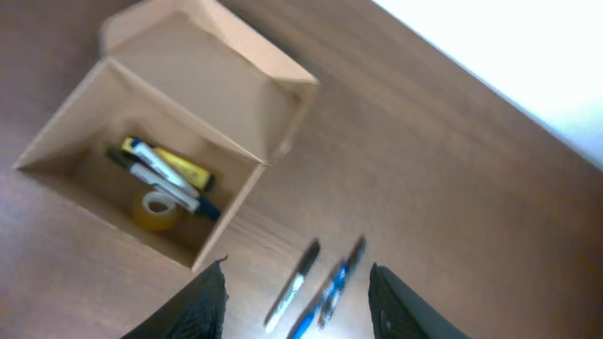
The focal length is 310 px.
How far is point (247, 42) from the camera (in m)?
0.39
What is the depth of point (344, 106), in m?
0.47
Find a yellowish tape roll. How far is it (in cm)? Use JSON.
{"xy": [157, 211], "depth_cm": 37.0}
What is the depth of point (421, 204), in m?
0.50
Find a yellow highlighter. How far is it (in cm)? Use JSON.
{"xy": [195, 174], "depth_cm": 40.2}
